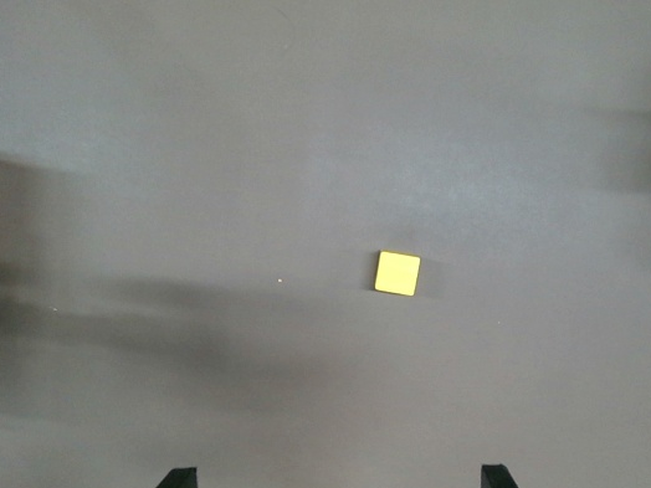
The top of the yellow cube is 5 cm above the table.
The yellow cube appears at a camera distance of 60 cm.
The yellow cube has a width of 5 cm.
